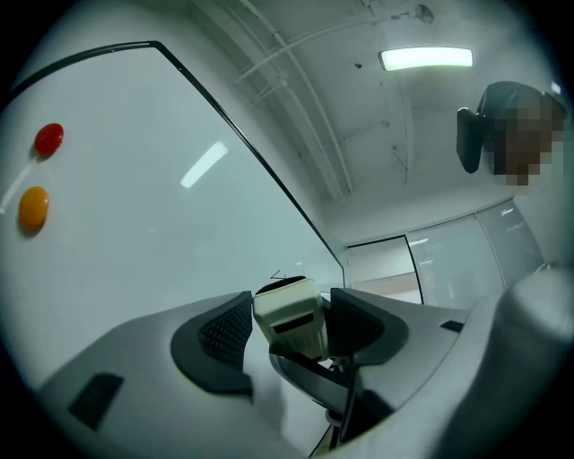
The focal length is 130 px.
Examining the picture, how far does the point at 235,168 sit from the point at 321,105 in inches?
72.31

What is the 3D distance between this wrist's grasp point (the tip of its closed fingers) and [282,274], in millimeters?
158

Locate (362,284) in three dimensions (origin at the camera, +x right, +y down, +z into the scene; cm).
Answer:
(163.5, 133.3, 270.5)

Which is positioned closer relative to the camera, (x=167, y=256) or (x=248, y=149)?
(x=167, y=256)

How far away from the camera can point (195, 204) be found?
141mm

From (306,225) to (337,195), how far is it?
88.87 inches

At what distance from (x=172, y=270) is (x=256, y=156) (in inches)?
10.34

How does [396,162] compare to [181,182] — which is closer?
[181,182]

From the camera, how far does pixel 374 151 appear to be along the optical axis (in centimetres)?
185.1

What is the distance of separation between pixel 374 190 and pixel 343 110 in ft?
4.85

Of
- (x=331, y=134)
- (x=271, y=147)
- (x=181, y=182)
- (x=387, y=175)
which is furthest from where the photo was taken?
(x=387, y=175)

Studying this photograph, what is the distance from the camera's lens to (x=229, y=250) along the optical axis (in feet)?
0.55

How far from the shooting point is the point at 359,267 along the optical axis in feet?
9.05

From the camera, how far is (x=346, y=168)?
7.178ft

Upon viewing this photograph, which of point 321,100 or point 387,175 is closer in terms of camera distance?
point 321,100

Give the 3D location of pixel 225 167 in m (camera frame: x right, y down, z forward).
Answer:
(-0.102, -0.093, 0.193)

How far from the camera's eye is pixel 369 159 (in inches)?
78.04

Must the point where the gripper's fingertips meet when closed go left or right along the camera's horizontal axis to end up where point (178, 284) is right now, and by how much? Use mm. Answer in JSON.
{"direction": "left", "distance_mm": 116}

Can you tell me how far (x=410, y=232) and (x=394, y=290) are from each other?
1512mm

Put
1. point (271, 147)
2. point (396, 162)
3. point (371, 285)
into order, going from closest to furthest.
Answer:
point (271, 147) < point (396, 162) < point (371, 285)

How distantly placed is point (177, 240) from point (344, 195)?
2738 millimetres

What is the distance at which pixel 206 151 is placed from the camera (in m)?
0.17

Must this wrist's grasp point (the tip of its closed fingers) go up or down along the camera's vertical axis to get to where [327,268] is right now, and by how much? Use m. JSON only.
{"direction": "down", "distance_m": 0.125}

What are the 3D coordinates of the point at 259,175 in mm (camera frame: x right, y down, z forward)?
(-64, -106, 271)

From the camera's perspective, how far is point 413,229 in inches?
66.63

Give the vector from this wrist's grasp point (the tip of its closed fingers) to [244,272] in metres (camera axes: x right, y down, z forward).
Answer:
(-0.073, 0.012, 0.070)

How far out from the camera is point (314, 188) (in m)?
2.44
